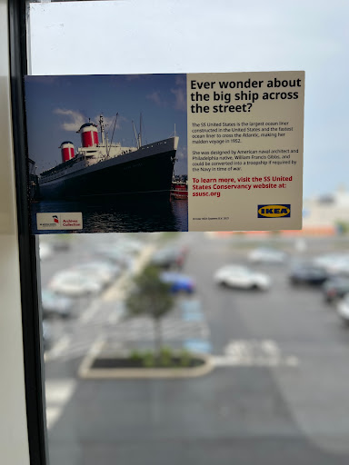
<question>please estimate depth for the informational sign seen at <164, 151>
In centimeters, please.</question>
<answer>The distance from the camera to the informational sign seen at <164, 151> is 63.0 cm.</answer>
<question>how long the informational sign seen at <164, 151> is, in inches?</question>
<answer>In real life, the informational sign seen at <164, 151> is about 9.9 in long.</answer>
